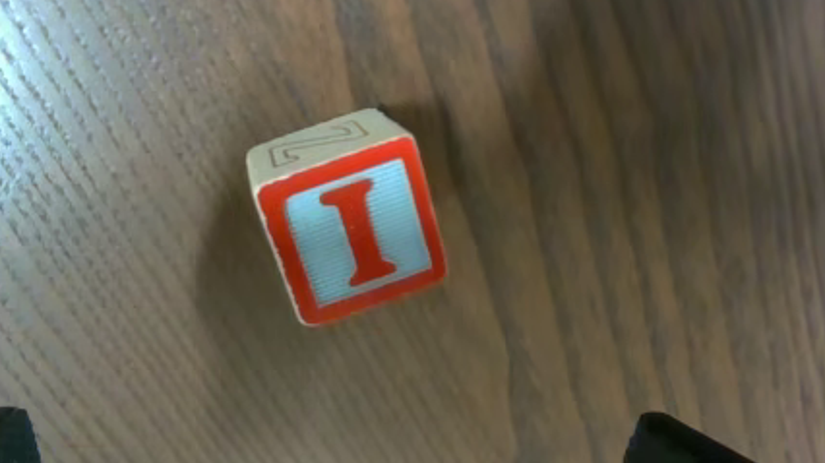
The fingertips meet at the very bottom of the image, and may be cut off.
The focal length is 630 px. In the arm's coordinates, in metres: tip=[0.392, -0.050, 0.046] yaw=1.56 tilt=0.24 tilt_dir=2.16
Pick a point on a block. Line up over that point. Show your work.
Block: pixel (339, 183)
Where the gripper would land: (271, 287)
Error right in the picture ≈ 0.009 m
Error up in the picture ≈ 0.034 m
Picture right, in the arm's axes = (cos(yaw), sin(yaw)) = (cos(1.56), sin(1.56)) = (0.011, 1.000)
Picture up, in the arm's axes = (-sin(yaw), cos(yaw)) = (-1.000, 0.011)
Move = error right * picture right + error up * picture up = 0.009 * (0.011, 1.000) + 0.034 * (-1.000, 0.011) = (-0.034, 0.009) m
New position = tip + move = (0.392, -0.050) + (-0.034, 0.009) = (0.358, -0.041) m
Length of the move = sqrt((-0.034)^2 + 0.009^2) = 0.035 m
Lined up already (within 0.02 m)? 0.035 >= 0.02, so no
